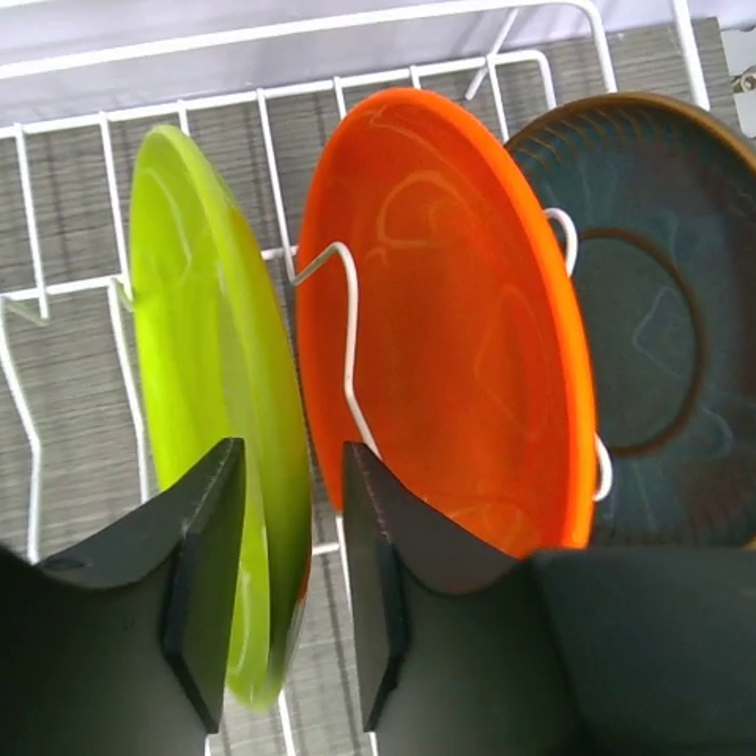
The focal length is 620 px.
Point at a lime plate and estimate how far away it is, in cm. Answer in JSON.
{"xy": [181, 307], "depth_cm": 19.8}
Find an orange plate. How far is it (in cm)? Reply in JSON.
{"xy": [441, 292], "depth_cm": 16.1}
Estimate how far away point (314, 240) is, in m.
0.211
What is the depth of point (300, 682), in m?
0.244
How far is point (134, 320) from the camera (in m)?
0.222
